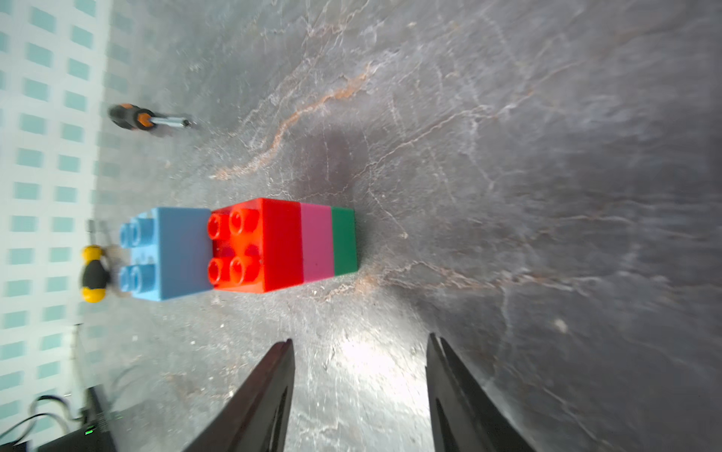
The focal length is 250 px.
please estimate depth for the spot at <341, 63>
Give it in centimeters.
14.8
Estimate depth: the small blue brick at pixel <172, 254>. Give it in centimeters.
9.5
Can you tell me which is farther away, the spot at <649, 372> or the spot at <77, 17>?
spot at <77, 17>
